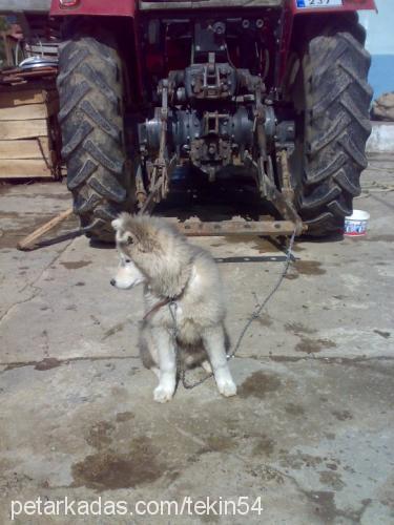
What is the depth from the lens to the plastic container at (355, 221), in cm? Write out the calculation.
Edges: (357, 209), (357, 236)
Actual size across the line of sight ~ 23.0 cm
Size in pixels = 236 - 209 = 27 px
Focal length ~ 530 px
Depth = focal length * actual size / size in pixels = 530 * 23.0 / 27 = 451.5 cm
